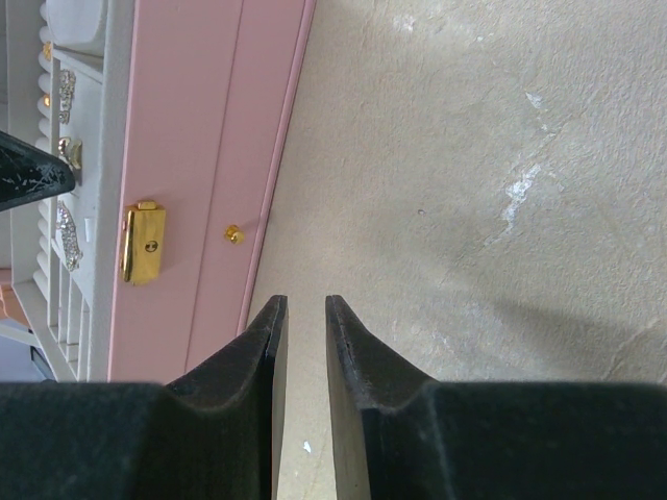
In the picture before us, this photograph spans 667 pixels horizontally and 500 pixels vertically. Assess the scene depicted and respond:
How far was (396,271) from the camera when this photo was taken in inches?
7.18

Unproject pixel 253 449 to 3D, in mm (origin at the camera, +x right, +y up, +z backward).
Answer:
(-11, -28, -62)

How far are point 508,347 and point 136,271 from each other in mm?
148

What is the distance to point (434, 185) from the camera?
0.167m

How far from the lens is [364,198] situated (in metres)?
0.191

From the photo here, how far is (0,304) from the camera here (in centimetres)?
36.3

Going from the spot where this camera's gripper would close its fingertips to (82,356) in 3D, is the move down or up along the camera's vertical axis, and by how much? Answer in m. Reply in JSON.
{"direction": "down", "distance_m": 0.042}

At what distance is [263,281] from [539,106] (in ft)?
0.517

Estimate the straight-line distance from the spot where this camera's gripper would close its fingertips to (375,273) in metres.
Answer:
0.049

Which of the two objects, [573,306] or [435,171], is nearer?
[573,306]

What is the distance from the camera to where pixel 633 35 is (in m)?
0.122

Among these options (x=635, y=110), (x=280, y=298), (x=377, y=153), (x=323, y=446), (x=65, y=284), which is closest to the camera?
(x=635, y=110)

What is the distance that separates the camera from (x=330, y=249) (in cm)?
20.7

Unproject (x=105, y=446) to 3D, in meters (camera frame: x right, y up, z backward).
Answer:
(-0.016, -0.014, -0.030)

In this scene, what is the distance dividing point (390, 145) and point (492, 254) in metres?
0.058

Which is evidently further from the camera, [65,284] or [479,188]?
[65,284]

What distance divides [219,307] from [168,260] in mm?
46

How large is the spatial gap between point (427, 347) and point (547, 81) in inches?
3.89

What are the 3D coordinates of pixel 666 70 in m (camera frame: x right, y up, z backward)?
(0.084, 0.045, -0.118)

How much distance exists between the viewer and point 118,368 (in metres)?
0.206

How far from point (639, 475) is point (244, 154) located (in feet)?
0.641

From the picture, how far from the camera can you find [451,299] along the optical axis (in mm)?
166

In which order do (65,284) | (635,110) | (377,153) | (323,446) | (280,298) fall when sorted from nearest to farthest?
(635,110), (280,298), (377,153), (323,446), (65,284)

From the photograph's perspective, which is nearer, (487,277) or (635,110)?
(635,110)

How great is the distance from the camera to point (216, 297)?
0.231 meters

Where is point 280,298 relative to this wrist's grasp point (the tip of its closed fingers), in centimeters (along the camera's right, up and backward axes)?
(-0.8, 0.2, 0.0)

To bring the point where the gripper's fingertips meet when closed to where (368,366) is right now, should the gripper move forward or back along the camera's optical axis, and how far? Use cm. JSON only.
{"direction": "back", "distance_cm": 6.2}
